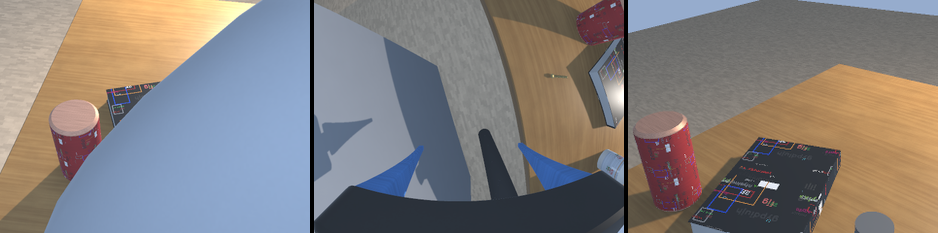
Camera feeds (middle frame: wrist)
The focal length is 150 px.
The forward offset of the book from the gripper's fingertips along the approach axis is 5.0 cm.
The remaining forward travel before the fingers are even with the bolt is 7.7 cm.
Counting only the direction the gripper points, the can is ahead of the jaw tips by 1.7 cm.
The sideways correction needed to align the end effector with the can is 20.3 cm to the right.
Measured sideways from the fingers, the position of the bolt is 13.7 cm to the right.
